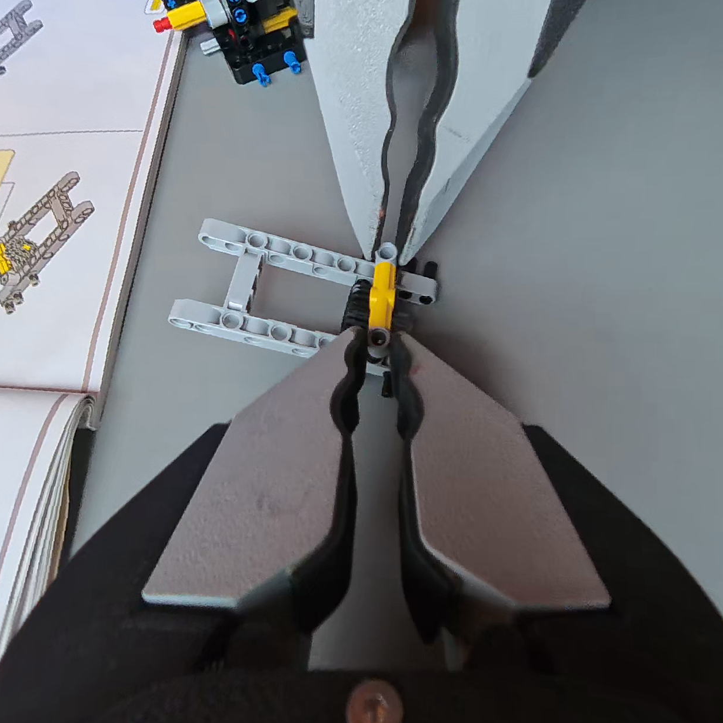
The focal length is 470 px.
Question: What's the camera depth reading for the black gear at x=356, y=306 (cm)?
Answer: From the viewpoint of this photo, the black gear at x=356, y=306 is 16.7cm away.

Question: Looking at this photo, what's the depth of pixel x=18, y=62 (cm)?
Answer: The camera sees pixel x=18, y=62 at a depth of 25.0cm.

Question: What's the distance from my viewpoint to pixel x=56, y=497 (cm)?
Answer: The camera is separated from pixel x=56, y=497 by 15.3cm.

